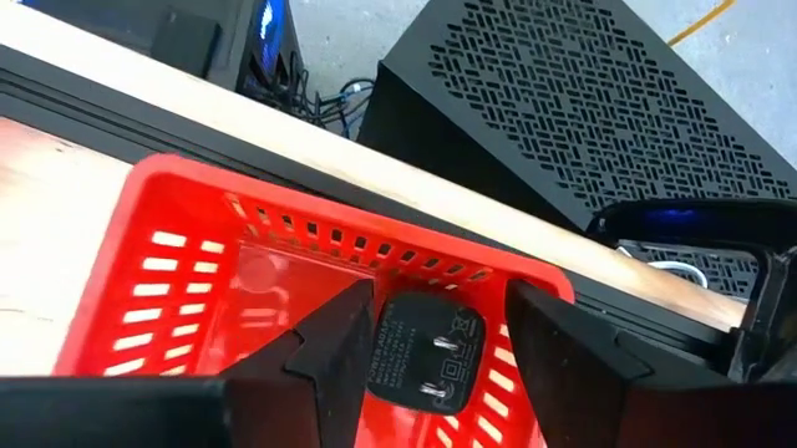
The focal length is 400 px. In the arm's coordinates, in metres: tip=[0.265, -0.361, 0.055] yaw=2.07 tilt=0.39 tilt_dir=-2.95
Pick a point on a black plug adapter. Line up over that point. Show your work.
Black plug adapter: pixel (424, 351)
Spot straight below the gripper: (432, 289)
Offset right in the image: about -0.004 m
Offset up in the image: about -0.017 m
Image right, in the arm's axes = (cos(yaw), sin(yaw)) = (cos(2.07), sin(2.07)) = (-0.479, 0.878)
Image up, in the arm's axes = (-sin(yaw), cos(yaw)) = (-0.878, -0.479)
Move = offset right * image right + offset up * image up = -0.004 * (-0.479, 0.878) + (-0.017) * (-0.878, -0.479) = (0.017, 0.005) m
Goal = tip + move = (0.265, -0.361) + (0.017, 0.005) = (0.282, -0.356) m
Length of the move = sqrt(0.017^2 + 0.005^2) = 0.018 m
Lined up already (within 0.02 m)? 0.018 < 0.02, so yes
